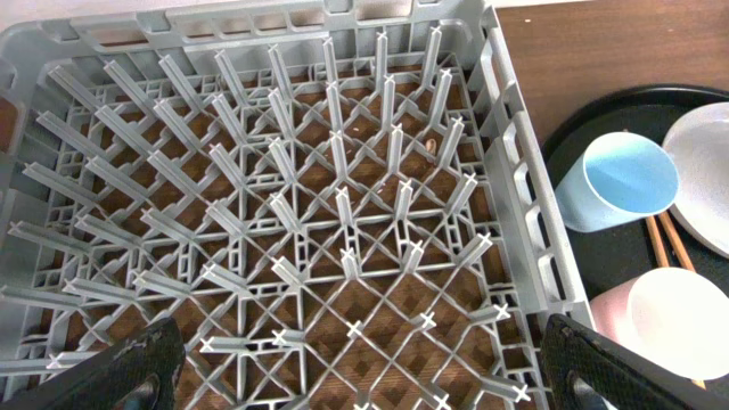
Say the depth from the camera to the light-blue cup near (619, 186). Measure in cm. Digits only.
35
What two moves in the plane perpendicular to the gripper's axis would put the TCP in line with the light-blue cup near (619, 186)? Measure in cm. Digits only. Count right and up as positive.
[24, -6]
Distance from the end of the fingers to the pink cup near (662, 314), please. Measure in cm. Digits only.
28
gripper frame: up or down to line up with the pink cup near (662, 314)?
down
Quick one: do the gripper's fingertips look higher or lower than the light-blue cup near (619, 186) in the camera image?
lower
